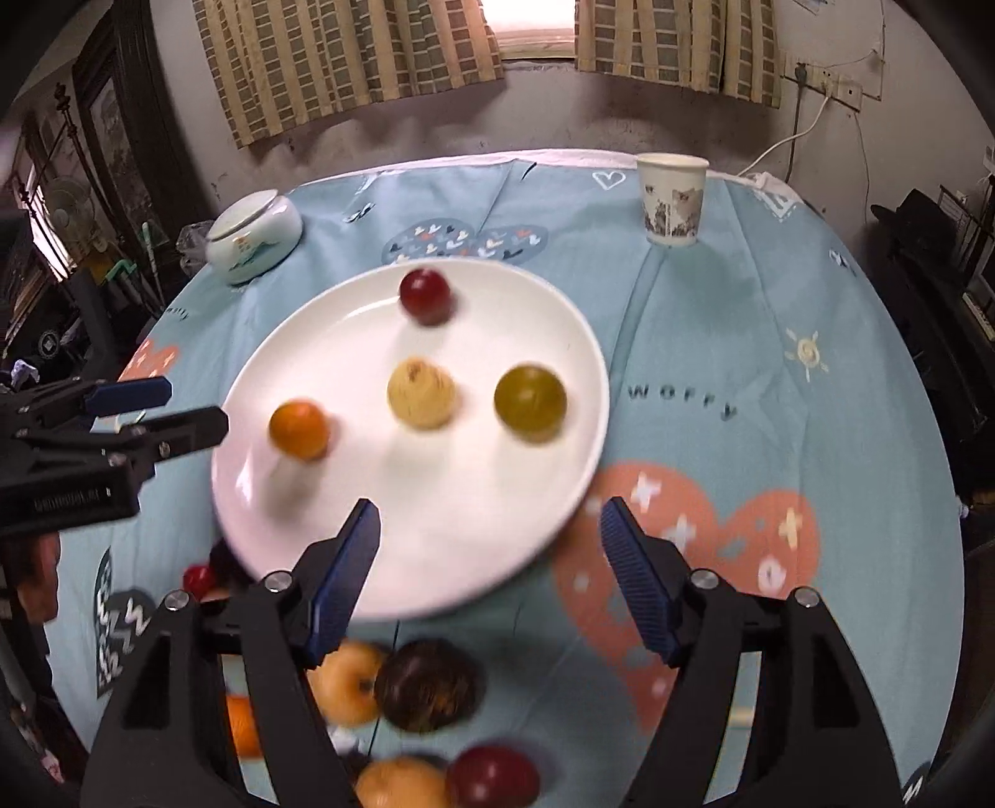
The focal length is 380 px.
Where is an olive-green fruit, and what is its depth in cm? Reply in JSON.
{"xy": [530, 403], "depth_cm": 18.6}
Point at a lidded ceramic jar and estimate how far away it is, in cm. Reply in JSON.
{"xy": [252, 240], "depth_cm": 35.3}
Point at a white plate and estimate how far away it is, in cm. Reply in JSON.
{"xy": [349, 336], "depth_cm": 28.1}
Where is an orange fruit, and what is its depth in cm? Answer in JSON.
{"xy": [299, 429], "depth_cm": 20.2}
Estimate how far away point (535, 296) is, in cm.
24.7
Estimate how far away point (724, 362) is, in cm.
22.4
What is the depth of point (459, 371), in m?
0.248
